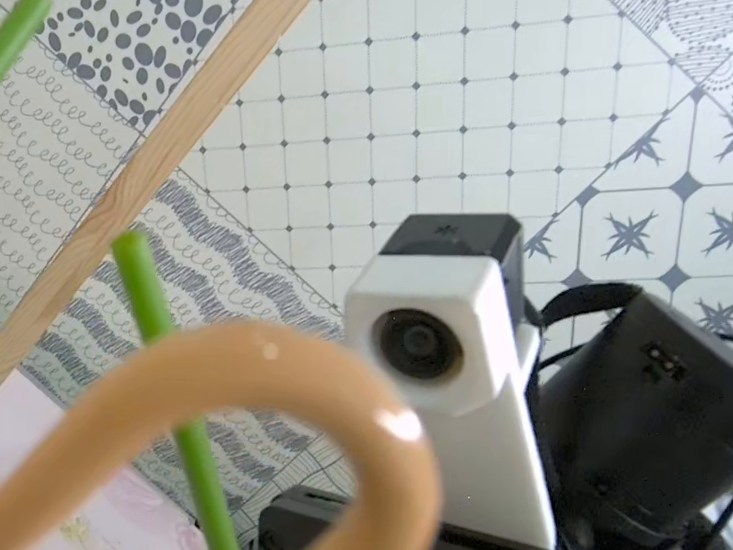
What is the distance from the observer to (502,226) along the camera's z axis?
193 millimetres

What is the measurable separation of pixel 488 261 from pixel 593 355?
0.109 metres

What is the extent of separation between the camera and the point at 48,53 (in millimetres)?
644

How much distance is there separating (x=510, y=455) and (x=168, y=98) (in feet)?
1.877

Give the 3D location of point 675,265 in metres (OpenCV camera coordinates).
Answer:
(0.266, -0.005, 0.779)

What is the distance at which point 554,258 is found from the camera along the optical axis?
29.95 inches

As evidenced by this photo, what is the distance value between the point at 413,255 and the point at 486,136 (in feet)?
1.809

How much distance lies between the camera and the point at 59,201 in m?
0.686

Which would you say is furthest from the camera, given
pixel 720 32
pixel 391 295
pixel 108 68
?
pixel 720 32

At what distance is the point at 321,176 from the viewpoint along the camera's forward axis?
71.0 cm

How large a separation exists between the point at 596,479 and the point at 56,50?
24.09 inches

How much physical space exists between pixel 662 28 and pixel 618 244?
178mm

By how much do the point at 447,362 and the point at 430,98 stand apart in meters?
0.553

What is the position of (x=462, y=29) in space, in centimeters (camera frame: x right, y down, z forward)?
(7.3, -20.5, 68.7)

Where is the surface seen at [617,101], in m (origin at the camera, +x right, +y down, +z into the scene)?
(0.201, -0.141, 0.722)

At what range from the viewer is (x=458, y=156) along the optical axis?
720 mm

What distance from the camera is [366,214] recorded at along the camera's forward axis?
0.726 meters

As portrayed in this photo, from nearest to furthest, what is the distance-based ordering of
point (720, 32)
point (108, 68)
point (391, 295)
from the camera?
point (391, 295)
point (108, 68)
point (720, 32)

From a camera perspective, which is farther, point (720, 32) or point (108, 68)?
point (720, 32)

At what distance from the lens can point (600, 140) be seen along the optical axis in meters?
0.731

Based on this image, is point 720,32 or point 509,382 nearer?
point 509,382

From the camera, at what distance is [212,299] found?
736 mm

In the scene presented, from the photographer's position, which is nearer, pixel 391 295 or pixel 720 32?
pixel 391 295
